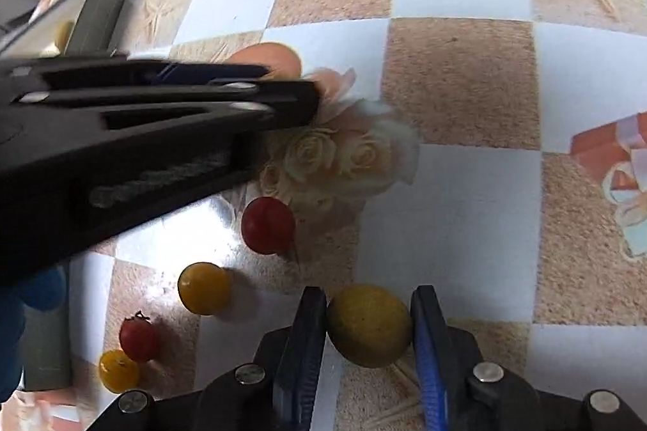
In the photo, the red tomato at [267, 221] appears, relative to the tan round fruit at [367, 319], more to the left.
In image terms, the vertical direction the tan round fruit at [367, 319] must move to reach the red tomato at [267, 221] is up.
